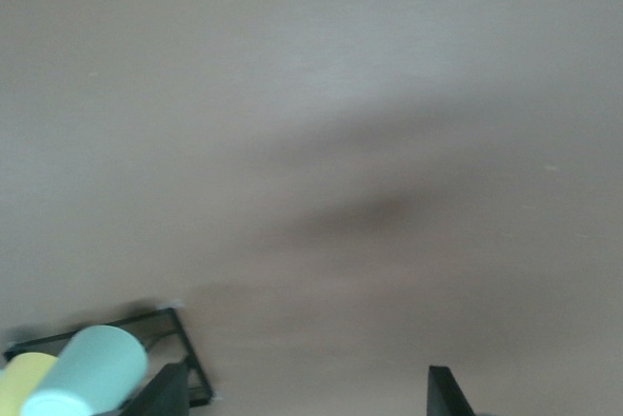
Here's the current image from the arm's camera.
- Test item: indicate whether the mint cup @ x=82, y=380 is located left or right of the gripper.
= left
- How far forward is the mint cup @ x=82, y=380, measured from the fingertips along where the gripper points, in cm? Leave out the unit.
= 15.6
